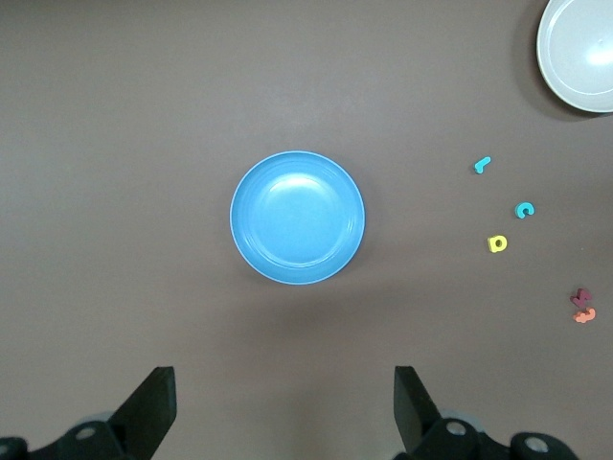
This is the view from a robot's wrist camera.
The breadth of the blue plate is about 0.196 m.
